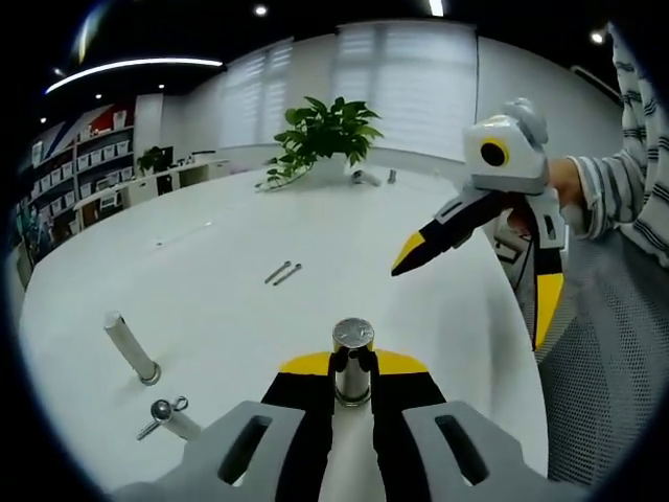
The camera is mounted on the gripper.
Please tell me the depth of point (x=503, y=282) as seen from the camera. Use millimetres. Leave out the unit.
289
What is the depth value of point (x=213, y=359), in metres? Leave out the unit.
0.145
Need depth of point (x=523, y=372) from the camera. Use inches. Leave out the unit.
5.6
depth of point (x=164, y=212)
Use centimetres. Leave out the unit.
46.9
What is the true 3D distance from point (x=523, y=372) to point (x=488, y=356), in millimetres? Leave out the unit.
45
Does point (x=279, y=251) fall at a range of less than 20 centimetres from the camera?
no
